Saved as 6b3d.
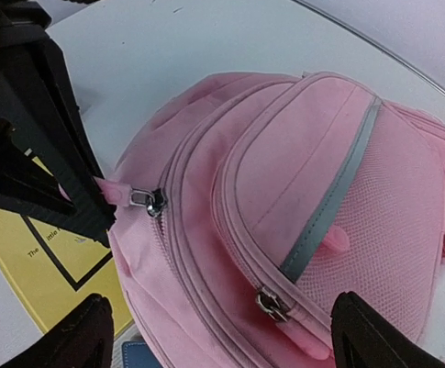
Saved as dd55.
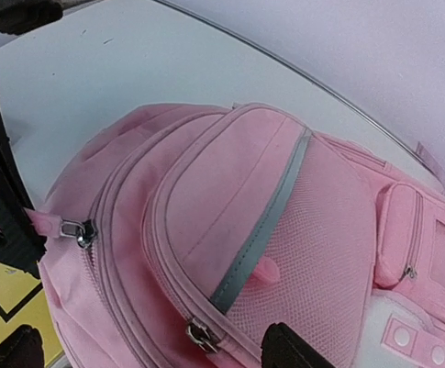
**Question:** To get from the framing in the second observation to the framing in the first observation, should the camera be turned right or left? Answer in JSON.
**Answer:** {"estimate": "left"}

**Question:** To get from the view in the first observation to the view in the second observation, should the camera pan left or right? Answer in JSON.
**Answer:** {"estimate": "right"}

